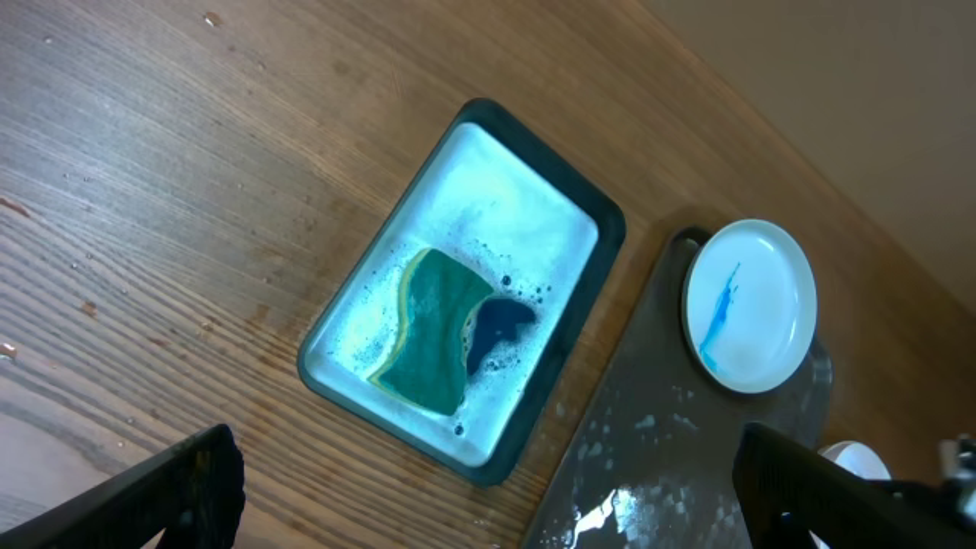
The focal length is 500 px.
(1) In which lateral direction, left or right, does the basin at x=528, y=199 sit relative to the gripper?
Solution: right
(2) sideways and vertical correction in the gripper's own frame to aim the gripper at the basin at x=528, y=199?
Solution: right: 0.035 m and down: 0.064 m
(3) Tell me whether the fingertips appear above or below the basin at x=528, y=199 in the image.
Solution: below
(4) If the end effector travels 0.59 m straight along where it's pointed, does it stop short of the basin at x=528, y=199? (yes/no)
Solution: no
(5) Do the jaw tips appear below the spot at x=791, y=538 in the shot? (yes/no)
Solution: no
